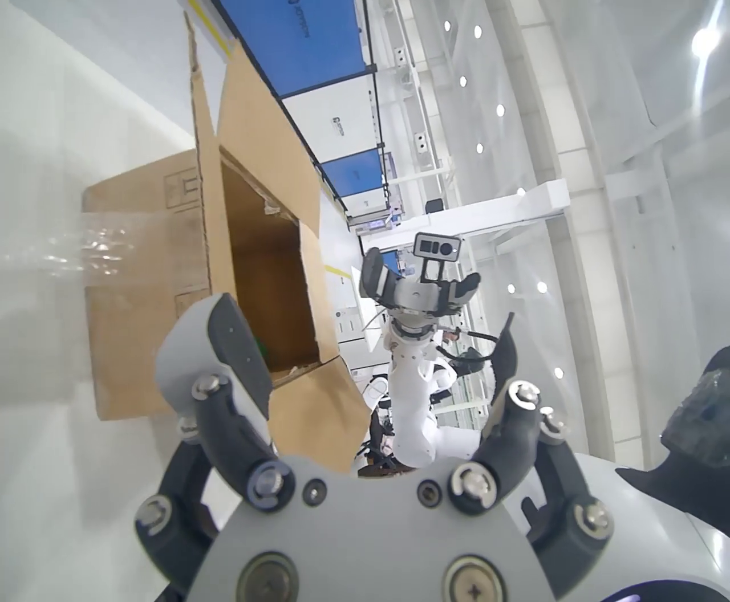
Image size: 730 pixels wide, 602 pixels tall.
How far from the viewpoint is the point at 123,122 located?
1.052 feet

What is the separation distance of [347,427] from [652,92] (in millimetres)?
6675

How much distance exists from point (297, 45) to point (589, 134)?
5.842 metres

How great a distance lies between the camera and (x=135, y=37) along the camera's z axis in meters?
1.119

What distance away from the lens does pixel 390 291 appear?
33.9cm

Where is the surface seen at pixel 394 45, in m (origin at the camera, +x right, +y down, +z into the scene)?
(0.432, -5.148, 5.235)

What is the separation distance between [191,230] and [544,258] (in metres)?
7.771

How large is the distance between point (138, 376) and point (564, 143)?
717.1 centimetres

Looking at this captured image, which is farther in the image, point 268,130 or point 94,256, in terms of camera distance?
point 268,130

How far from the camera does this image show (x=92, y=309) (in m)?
0.248

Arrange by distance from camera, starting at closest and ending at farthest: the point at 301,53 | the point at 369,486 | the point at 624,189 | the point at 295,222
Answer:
the point at 369,486
the point at 295,222
the point at 301,53
the point at 624,189

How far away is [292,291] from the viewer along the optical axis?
514mm

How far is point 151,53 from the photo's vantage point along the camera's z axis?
4.021ft

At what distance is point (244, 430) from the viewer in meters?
0.066

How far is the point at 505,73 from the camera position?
5.477 m

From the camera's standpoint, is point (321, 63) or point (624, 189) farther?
point (624, 189)

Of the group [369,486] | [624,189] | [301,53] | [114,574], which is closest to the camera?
[369,486]

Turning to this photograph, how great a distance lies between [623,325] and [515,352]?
787.1 centimetres

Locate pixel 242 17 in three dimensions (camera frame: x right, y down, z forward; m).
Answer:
(-0.990, -2.146, 1.893)

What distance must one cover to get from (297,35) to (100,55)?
1793mm

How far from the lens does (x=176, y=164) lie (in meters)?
0.249

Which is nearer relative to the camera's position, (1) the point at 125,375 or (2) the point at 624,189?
(1) the point at 125,375

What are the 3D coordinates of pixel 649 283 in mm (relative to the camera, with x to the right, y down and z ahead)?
(5633, -363, 5195)
